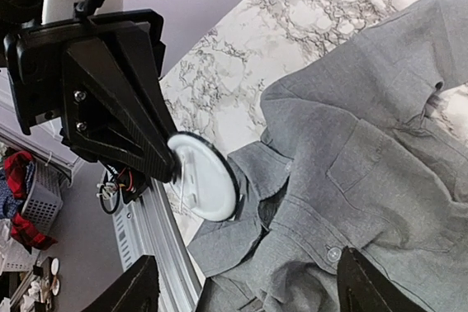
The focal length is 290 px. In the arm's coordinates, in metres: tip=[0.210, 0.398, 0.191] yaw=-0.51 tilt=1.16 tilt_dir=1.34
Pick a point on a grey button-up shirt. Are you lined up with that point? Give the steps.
Grey button-up shirt: at (351, 167)
Spot straight below the gripper: (354, 282)
Gap right in the image ≈ 0.020 m
Gap up in the image ≈ 0.101 m
Image right, in the arm's axes = (cos(yaw), sin(yaw)) = (cos(-0.51), sin(-0.51)) = (0.873, -0.488)
Image up, in the arm's axes = (-sin(yaw), cos(yaw)) = (0.488, 0.873)
Move = gap right · image right + gap up · image up = 0.020 · (0.873, -0.488) + 0.101 · (0.488, 0.873) = (0.067, 0.078) m
New position = tip + move = (0.210, 0.398) + (0.067, 0.078) = (0.277, 0.476) m
Length of the move = √(0.067² + 0.078²) = 0.103 m
Lined up (within 0.02 m)? 0.103 ≥ 0.02, so no
